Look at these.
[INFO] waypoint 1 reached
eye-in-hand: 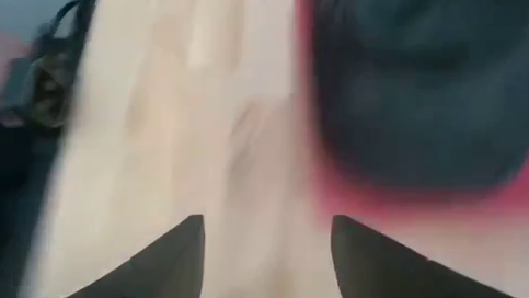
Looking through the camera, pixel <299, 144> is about 0.288 metres away.
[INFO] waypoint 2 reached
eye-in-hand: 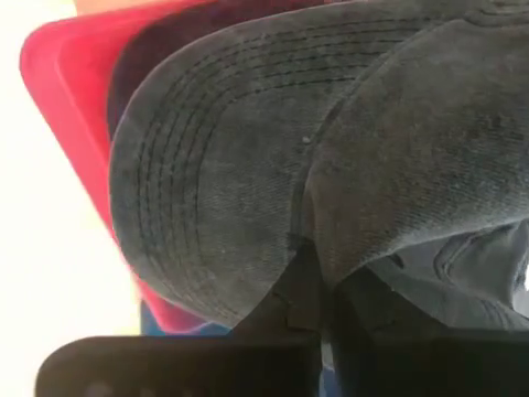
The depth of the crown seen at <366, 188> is 0.090 metres.
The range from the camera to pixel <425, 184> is 0.085 metres.
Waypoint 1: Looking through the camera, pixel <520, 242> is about 0.253 metres away.
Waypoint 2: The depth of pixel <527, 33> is 0.088 metres.
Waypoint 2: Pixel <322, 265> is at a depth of 0.087 metres.
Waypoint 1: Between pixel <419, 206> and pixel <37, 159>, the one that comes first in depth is pixel <419, 206>.
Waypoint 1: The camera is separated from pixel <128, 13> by 0.356 metres.
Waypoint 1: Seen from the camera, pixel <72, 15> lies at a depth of 0.357 metres.
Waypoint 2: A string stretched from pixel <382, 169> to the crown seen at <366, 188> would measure 0.006 metres.
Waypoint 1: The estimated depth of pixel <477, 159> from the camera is 0.243 metres.
